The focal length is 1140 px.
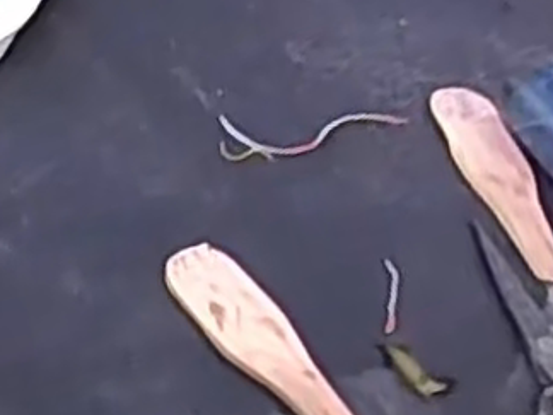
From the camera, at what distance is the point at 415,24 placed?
1222 millimetres

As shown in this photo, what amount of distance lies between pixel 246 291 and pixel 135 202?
131 millimetres

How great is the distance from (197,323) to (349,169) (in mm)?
218

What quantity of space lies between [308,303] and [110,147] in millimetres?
228

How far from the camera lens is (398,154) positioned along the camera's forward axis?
1.059 meters

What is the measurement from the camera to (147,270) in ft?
3.026

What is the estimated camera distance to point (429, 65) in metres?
1.184

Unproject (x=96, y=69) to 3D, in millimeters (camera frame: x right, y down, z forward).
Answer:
(-170, -131, 1076)

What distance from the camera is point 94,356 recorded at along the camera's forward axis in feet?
2.826

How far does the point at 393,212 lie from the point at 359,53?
240 millimetres

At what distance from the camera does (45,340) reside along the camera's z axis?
856 millimetres

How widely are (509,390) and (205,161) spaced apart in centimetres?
30.9

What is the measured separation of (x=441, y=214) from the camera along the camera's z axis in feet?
3.295

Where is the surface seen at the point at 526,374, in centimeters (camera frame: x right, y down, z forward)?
(17.4, 11.9, 89.0)

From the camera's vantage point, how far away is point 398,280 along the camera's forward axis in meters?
0.938

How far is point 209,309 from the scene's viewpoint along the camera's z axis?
0.887 metres

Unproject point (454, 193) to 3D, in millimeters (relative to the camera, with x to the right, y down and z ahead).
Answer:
(148, -13, 1031)

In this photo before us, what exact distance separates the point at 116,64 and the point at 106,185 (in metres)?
0.166
